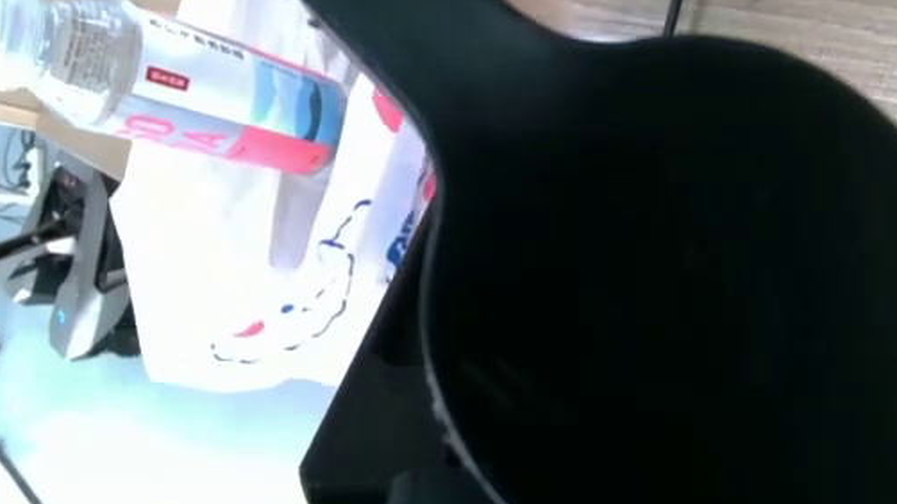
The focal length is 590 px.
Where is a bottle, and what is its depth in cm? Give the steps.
Position in the image: (138, 75)
Endpoints: (127, 138), (154, 14)
Size in pixels = sqrt((154 - 127)^2 + (138 - 14)^2) = 127 px
True size ≈ 5.2 cm
Depth = focal length * true size / size in pixels = 590 * 5.2 / 127 = 24.2 cm
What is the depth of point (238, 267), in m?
0.360
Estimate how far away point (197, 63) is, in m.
0.243
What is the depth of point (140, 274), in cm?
29.6
